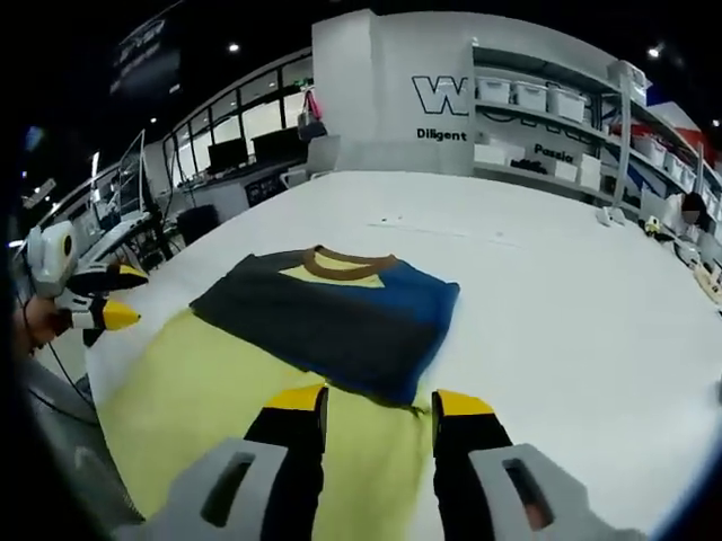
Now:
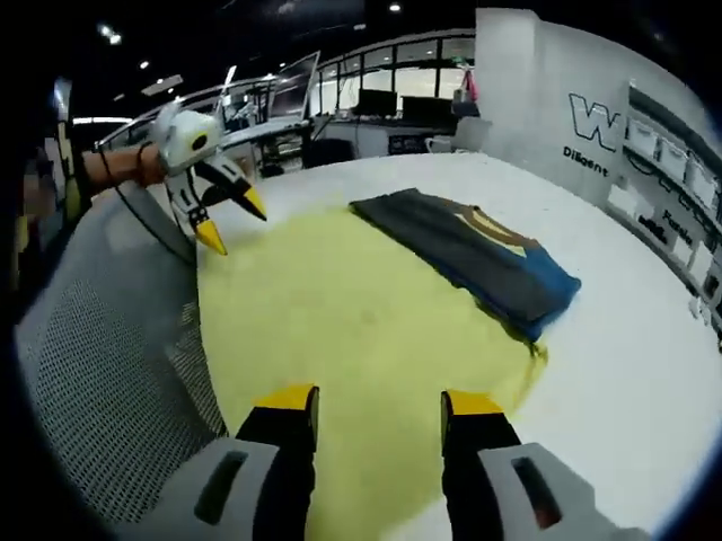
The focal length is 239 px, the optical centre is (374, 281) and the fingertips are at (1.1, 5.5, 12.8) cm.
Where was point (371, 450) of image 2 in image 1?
out of view
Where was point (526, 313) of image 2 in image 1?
[391, 374]
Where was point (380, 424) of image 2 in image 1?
out of view
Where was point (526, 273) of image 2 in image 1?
[385, 312]
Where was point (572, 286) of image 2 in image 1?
[449, 296]
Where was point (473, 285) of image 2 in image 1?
[322, 366]
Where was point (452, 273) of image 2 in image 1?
[298, 357]
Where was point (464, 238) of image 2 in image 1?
[307, 301]
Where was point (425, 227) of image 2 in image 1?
[265, 306]
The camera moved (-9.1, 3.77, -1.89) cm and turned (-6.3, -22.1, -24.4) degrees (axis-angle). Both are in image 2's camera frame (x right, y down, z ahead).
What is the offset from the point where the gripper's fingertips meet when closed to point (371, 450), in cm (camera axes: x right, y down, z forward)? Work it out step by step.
Same point in image 1: out of view, so can't triangulate
Depth by eye ≈ 12.0 cm
Right of the camera ≈ -0.2 cm
Down from the camera ≈ 10.4 cm
From the fingertips = (right, down, depth) − fingertips = (-0.2, 10.4, 12.0) − (1.1, 5.5, 12.8) = (-1.3, 4.9, -0.8) cm
Between the fingers? no
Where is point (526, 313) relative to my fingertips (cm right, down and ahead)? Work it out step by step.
Same point in image 1: (391, 374)
Lens distortion: too large to triangulate
Depth by eye ≈ 19.3 cm
Right of the camera ≈ 14.4 cm
Down from the camera ≈ 3.1 cm
From the fingertips = (right, down, depth) − fingertips = (14.4, 3.1, 19.3) − (1.1, 5.5, 12.8) = (13.3, -2.4, 6.5) cm
Between the fingers? no
